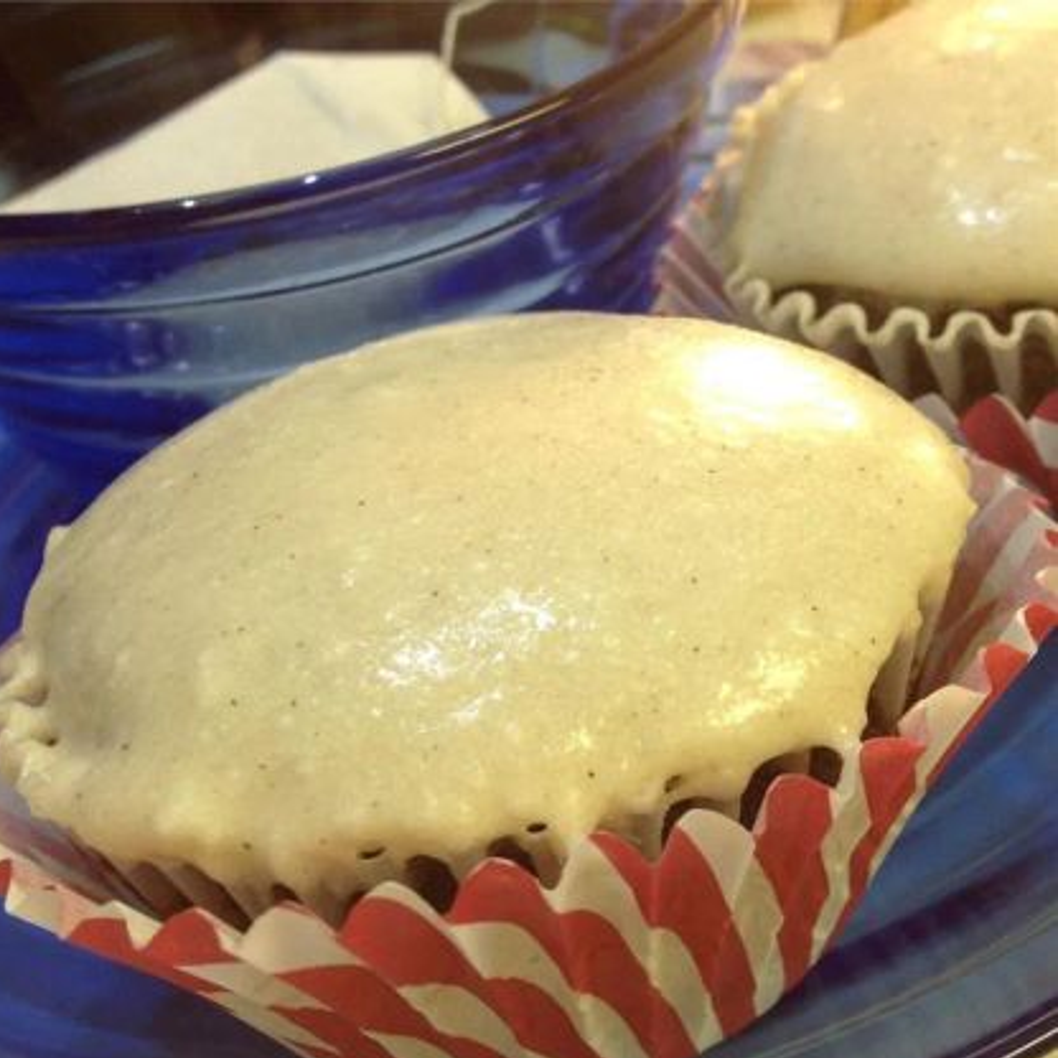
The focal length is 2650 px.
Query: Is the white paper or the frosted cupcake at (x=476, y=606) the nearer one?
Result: The frosted cupcake.
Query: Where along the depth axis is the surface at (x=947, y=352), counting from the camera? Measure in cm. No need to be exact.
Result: 22 cm.
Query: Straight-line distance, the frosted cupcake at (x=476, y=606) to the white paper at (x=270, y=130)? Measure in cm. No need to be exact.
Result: 10 cm.
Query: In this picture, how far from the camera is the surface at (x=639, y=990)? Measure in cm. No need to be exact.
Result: 19 cm.
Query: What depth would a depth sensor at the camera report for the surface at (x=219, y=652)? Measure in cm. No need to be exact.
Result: 18 cm.
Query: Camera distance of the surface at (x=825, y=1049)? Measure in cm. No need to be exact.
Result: 18 cm.
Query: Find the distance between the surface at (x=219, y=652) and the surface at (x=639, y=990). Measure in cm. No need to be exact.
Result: 4 cm.
